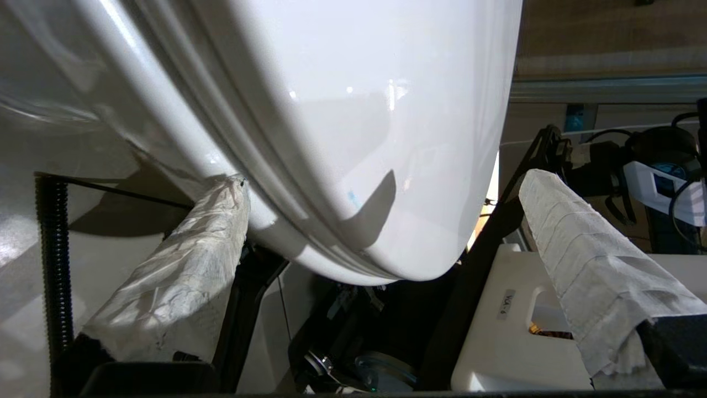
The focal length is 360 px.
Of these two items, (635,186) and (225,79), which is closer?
(225,79)

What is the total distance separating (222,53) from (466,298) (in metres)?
0.402

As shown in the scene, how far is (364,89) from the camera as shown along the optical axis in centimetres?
13.1

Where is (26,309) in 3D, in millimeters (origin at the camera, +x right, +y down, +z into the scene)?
(-388, 124, 430)

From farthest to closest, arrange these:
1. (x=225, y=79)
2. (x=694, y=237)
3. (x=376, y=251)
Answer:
(x=694, y=237) → (x=376, y=251) → (x=225, y=79)

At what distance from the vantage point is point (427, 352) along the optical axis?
39.2 centimetres

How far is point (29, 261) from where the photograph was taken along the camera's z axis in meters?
0.423

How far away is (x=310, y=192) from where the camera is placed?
0.133 m

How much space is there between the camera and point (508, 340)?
357mm

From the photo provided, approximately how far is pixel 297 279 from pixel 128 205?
266 mm

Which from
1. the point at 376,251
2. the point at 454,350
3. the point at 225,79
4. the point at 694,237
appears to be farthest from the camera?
the point at 694,237

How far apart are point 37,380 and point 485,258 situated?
1.918ft

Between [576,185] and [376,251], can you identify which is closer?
[376,251]

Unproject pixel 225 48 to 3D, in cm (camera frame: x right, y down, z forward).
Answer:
(-3.3, -4.2, 9.5)

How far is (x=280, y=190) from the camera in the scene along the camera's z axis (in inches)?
5.31

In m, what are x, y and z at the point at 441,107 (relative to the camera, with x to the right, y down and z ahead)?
(0.049, -0.053, 0.194)

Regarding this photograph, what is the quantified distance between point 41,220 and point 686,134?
872 mm

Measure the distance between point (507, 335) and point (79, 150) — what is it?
537 millimetres

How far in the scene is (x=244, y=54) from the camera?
9.5 centimetres

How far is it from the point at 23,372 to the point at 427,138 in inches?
21.99

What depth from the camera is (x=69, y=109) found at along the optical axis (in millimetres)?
425

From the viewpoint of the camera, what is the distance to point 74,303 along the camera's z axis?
0.466 meters
